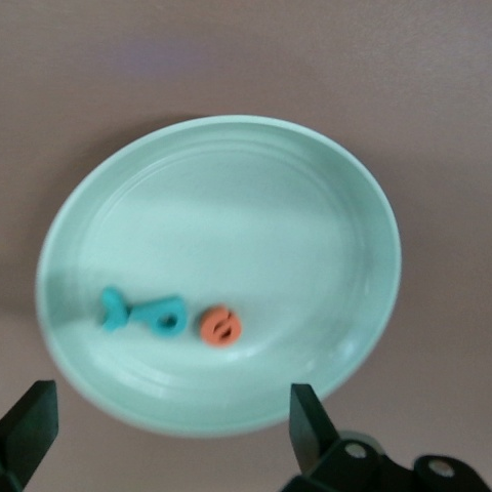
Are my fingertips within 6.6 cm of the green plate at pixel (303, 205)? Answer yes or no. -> No
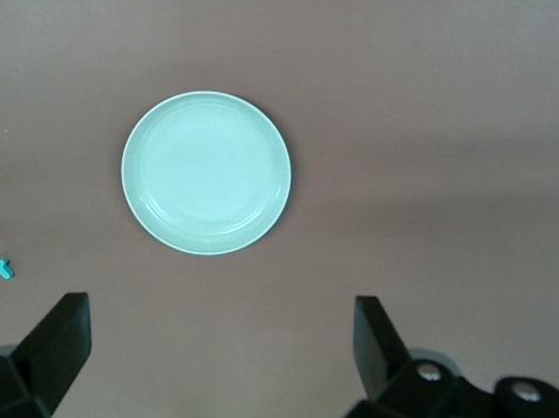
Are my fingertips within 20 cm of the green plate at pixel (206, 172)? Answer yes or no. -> No
